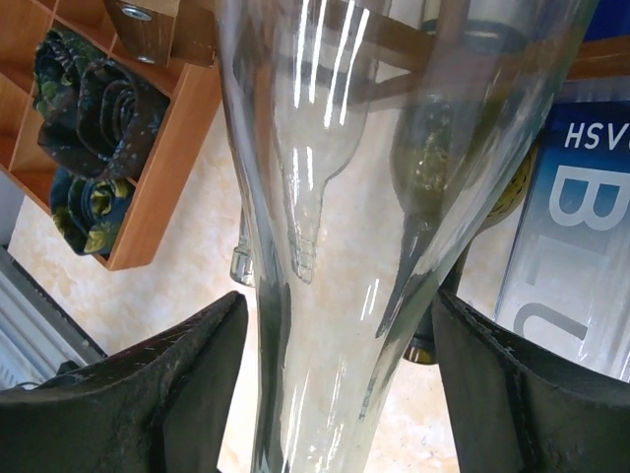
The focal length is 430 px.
> Please compute the straight-line distance between the spot at 563,332 and the blue-labelled bottle located at 613,227. I need it in inches. Return JSON.
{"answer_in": 1.5}
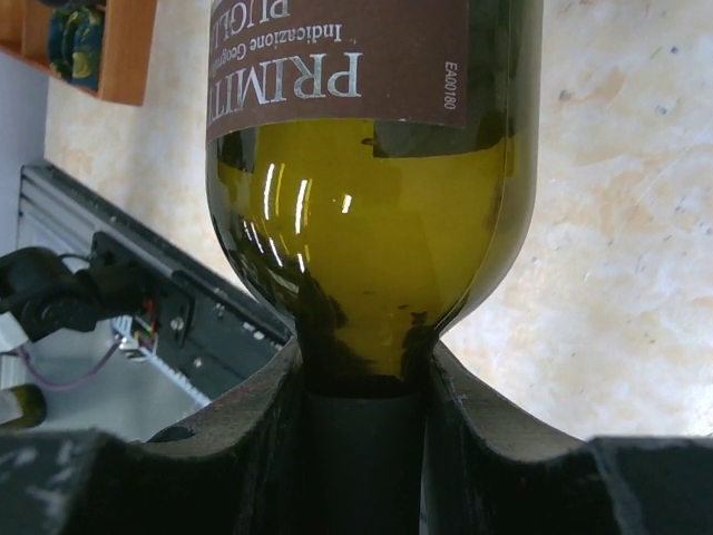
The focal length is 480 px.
> Please compute the straight-line distance between the brown label located at 389,73 and the spot at 363,405. I need it in inches. Return JSON.
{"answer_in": 2.5}
